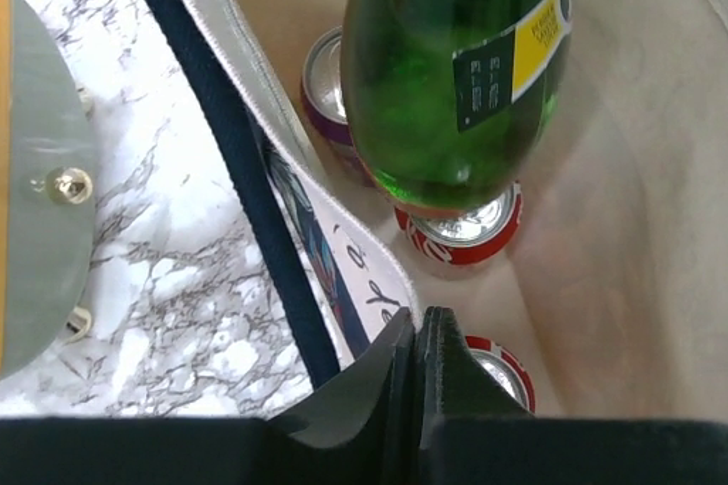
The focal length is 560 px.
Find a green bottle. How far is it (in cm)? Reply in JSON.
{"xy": [459, 20], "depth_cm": 11.5}
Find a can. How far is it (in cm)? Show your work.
Pixel: (493, 356)
Edge pixels: (473, 336), (534, 398)
Span in the image = sqrt((534 - 473)**2 + (398 - 336)**2) = 87 px
Real span ~ 4.1 cm
Depth = focal length * real span / span in the image = 560 * 4.1 / 87 = 26.4 cm
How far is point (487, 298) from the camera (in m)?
0.371
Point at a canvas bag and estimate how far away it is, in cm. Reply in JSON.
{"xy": [697, 268], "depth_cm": 23.0}
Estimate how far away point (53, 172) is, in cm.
31.7
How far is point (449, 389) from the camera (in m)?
0.088
